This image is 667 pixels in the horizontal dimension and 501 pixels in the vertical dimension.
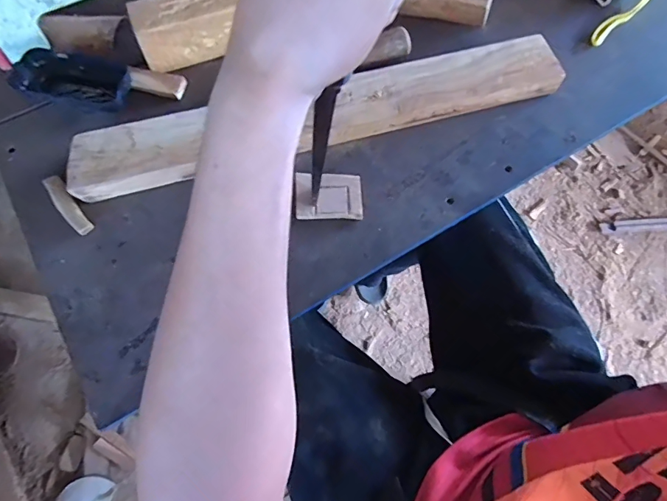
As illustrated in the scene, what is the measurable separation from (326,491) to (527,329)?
0.283 meters

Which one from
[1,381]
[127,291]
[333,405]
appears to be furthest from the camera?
[1,381]

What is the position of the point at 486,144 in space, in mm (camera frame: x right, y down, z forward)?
(152, -105, 422)

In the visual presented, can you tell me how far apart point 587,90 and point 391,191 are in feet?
0.804

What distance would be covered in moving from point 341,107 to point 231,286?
0.268m

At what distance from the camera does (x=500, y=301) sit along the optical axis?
1.696ft

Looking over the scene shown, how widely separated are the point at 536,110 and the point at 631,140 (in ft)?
3.699

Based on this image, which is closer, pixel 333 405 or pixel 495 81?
pixel 495 81

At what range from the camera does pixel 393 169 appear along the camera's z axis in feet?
1.372

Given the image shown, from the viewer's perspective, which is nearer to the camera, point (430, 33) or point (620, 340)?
point (430, 33)

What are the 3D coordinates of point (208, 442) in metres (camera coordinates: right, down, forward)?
(-0.060, 0.092, 0.211)

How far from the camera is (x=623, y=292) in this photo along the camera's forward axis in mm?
1134

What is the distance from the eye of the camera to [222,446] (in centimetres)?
21.6

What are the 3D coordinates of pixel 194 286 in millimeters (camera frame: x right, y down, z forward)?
(-62, 16, 196)

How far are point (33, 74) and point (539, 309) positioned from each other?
0.597 meters

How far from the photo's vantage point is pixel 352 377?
507 millimetres

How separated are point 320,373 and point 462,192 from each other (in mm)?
252

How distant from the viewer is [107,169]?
38.8 centimetres

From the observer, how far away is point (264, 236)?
0.667ft

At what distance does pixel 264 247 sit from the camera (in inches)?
8.07

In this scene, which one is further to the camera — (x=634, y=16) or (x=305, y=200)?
(x=634, y=16)

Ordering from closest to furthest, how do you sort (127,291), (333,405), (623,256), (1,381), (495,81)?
(127,291)
(495,81)
(333,405)
(1,381)
(623,256)

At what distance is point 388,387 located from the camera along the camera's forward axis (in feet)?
1.704
